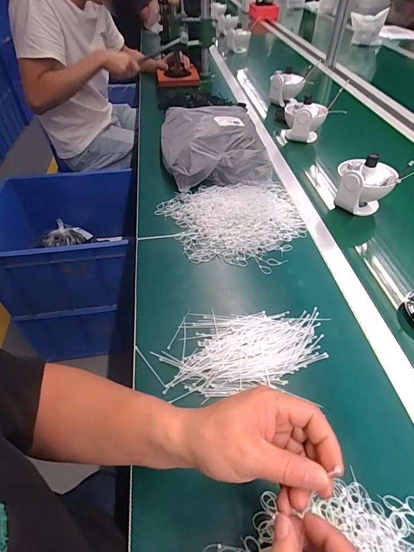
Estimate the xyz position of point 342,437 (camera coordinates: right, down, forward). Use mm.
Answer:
(164, 196, 395)

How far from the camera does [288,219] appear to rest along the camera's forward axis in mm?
672

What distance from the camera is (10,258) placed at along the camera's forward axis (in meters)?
0.859

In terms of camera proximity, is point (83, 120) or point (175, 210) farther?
point (83, 120)

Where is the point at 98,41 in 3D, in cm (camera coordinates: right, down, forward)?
(-40.2, -86.7, 120.4)

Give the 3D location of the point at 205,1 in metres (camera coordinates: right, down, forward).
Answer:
(-0.005, -1.019, 1.211)

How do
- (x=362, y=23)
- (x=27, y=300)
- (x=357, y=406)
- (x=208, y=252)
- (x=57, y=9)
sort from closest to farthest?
(x=357, y=406) < (x=208, y=252) < (x=57, y=9) < (x=27, y=300) < (x=362, y=23)

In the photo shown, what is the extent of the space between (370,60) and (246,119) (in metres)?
1.517

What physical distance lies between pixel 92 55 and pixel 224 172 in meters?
0.618

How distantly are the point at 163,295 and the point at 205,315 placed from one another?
0.266 ft

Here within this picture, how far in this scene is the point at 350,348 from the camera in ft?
1.571

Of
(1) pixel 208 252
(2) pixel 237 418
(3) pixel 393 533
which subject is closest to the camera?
(2) pixel 237 418

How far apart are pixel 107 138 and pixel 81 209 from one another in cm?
28.8

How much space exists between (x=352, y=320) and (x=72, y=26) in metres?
1.072

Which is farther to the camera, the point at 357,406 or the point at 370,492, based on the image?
the point at 357,406

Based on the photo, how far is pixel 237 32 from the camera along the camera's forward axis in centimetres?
159.9

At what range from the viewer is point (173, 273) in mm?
574

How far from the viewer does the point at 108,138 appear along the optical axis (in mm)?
1222

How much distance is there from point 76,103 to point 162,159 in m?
0.492

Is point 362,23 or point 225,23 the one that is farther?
point 225,23

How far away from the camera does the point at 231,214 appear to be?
0.668 metres

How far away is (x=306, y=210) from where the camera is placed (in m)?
0.790

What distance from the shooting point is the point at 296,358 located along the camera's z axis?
46.0 centimetres
